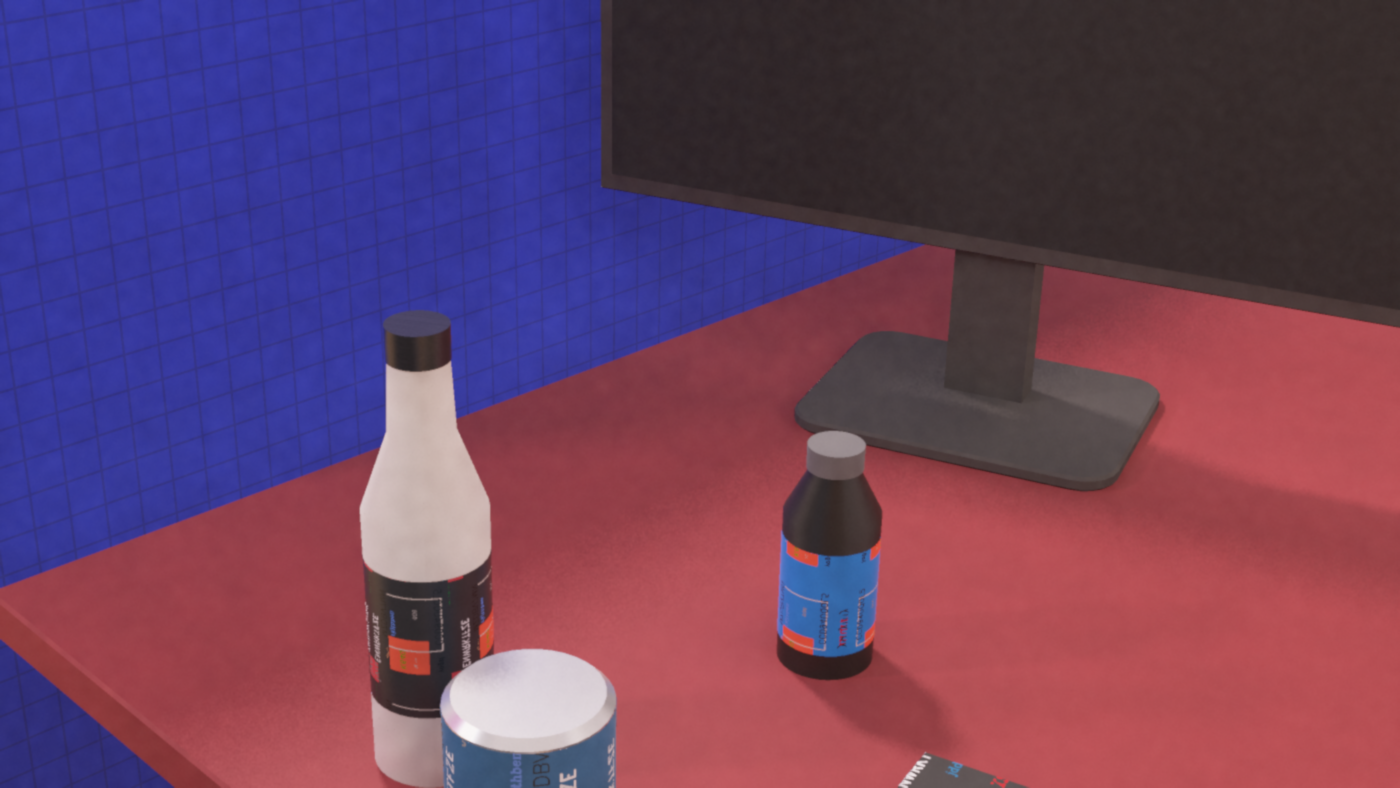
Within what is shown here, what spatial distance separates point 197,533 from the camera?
1.156 m

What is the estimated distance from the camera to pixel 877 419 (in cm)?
129.2

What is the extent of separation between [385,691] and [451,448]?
129 mm

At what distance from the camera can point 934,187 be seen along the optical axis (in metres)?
1.274

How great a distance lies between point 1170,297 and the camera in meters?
1.522

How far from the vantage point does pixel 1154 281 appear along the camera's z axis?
4.056ft

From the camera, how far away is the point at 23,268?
115.5cm

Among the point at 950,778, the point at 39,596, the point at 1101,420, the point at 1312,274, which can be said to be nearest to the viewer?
the point at 950,778

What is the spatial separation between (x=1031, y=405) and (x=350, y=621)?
0.498 m

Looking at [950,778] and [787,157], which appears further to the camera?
[787,157]

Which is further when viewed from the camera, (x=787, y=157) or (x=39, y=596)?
(x=787, y=157)

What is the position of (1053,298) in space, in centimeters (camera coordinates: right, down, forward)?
(27.5, -7.4, 151.5)

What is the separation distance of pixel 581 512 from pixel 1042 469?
29.4 cm

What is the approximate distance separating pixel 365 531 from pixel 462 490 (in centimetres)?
5.0

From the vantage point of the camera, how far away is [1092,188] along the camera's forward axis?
48.39 inches

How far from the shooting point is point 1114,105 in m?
1.202

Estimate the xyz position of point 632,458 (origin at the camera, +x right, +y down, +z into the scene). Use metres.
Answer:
(-0.044, 0.042, 1.255)

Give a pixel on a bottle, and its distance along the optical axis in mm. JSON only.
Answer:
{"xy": [829, 563], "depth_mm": 999}
